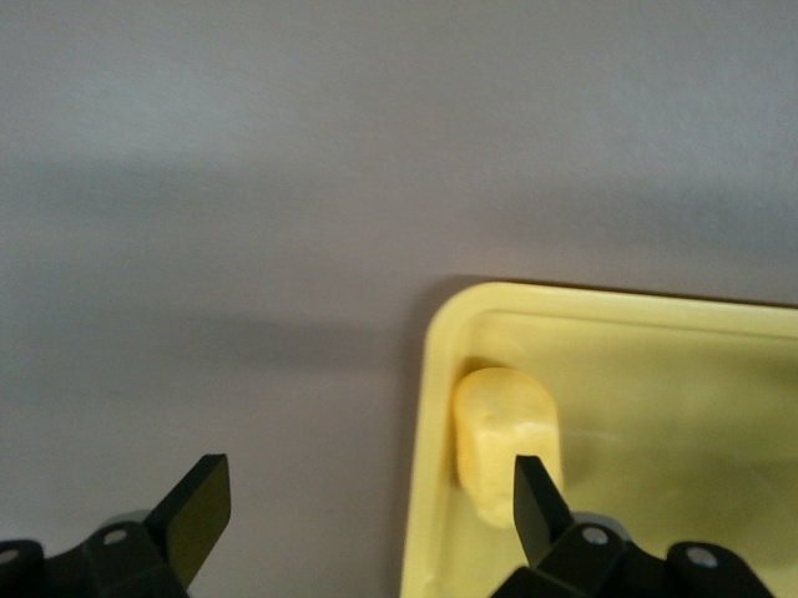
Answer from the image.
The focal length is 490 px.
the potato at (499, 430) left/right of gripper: right
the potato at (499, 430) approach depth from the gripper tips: 7 cm
